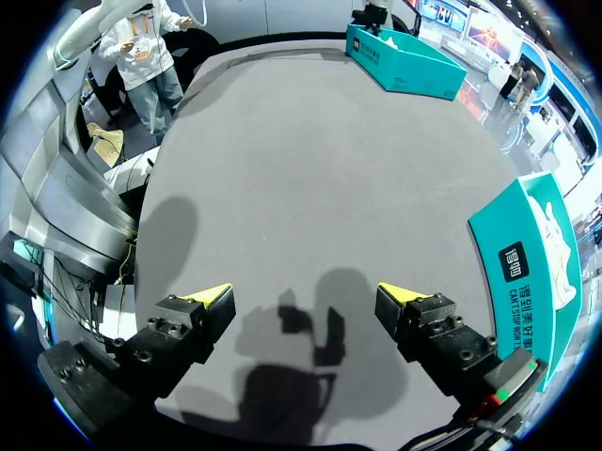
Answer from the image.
How far is point <443, 275> from point <361, 79>? Give it in inches. Round it.
22 inches.
Is point <361, 79> less than 8 inches from the camera?
No.
How far does point <338, 344> lie from the point of view of this shot? Give it in inches. Round it.
8 inches.
What's the depth to point <298, 306>? Give it in inches. Round it.
9 inches.
